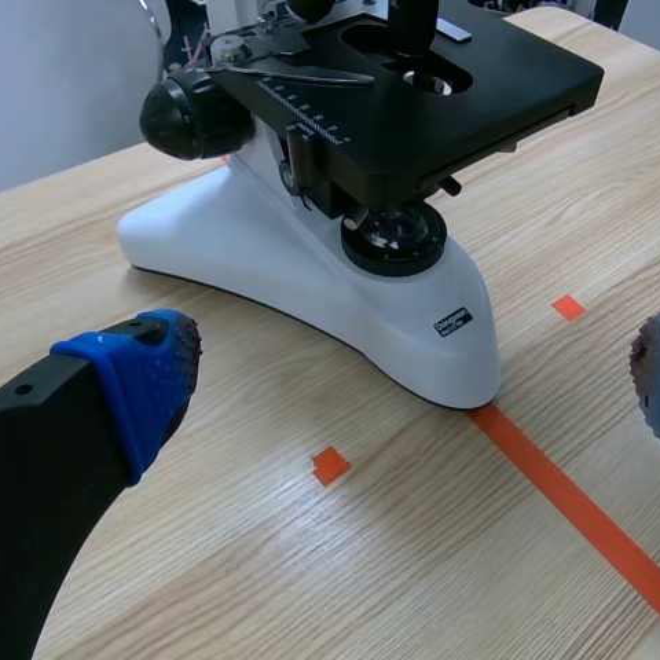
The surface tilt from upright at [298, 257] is 63°.
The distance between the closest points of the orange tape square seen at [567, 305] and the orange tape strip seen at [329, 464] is 197 millimetres.
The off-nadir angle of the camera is 39°.
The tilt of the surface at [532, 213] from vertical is 90°.
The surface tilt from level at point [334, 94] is 4°.
